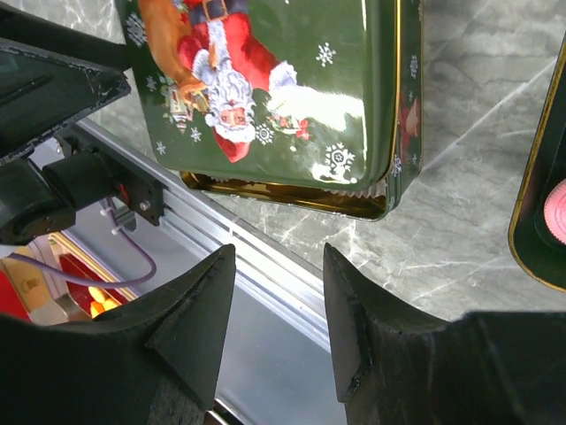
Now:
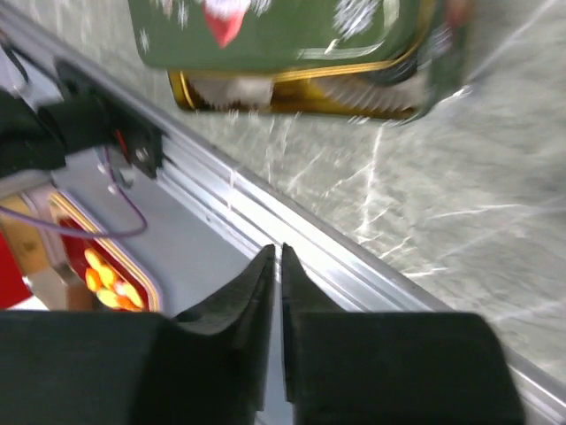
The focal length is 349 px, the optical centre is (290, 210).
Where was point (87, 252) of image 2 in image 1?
[92, 288]
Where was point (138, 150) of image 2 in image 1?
[142, 203]
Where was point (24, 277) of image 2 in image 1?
[28, 313]
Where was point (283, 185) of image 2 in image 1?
[277, 236]
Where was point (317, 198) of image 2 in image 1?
[308, 248]
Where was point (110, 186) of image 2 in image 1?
[113, 229]
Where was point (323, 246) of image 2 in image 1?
[316, 286]
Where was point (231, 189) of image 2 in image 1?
[230, 236]
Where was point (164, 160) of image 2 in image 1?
[166, 209]
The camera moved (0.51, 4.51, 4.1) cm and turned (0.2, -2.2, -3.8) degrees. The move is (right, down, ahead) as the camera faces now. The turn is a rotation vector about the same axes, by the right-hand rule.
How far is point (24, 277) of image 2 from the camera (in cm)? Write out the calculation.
Match in image 1: (28, 313)
Lens distortion: small
With the camera's turn undone = (28, 313) rotated by (-0.2, 2.2, 3.8) degrees = (42, 295)
Parallax in x = 42 - 24 = 18 px
Pixels from centre = 42 - 290 = -248 px
Depth = (focal length * move right - pixels from centre * move ahead) / parallax = (349 * 0.51 - (-248) * 4.1) / 18 = (177.99 - (-1016.8)) / 18 = 1194.79 / 18 = 66.4 cm
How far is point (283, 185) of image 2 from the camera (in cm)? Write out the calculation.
Match in image 1: (277, 236)
Lens distortion: small
With the camera's turn undone = (277, 236) rotated by (-0.2, 2.2, 3.8) degrees = (289, 237)
Parallax in y = 237 - 185 = 52 px
Pixels from centre = 237 - 210 = 27 px
Depth = (focal length * move down - pixels from centre * move ahead) / parallax = (349 * 4.51 - 27 * 4.1) / 52 = (1573.99 - 110.7) / 52 = 1463.29 / 52 = 28.1 cm
